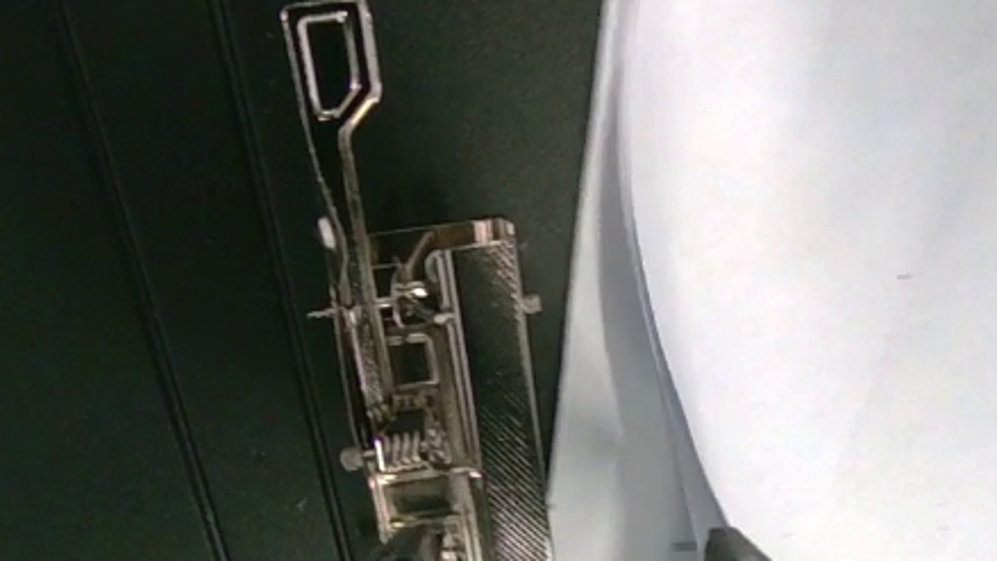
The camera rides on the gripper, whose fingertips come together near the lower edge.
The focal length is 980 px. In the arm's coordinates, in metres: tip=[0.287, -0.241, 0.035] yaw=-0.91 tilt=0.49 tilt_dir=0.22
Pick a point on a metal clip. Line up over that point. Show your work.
Metal clip: pixel (432, 310)
Spot straight below the gripper: (552, 517)
Error right in the image ≈ -0.017 m
Error up in the image ≈ 0.035 m
Image right, in the arm's axes = (cos(yaw), sin(yaw)) = (cos(-0.91), sin(-0.91)) = (0.614, -0.790)
Image up, in the arm's axes = (-sin(yaw), cos(yaw)) = (0.790, 0.614)
Move = error right × image right + error up × image up = -0.017 × (0.614, -0.790) + 0.035 × (0.790, 0.614) = (0.017, 0.035) m
Target = tip + move = (0.287, -0.241) + (0.017, 0.035) = (0.304, -0.206) m
Distance to move = √(0.017² + 0.035²) = 0.039 m
Already lined up (within 0.02 m)? 0.039 ≥ 0.02, so no
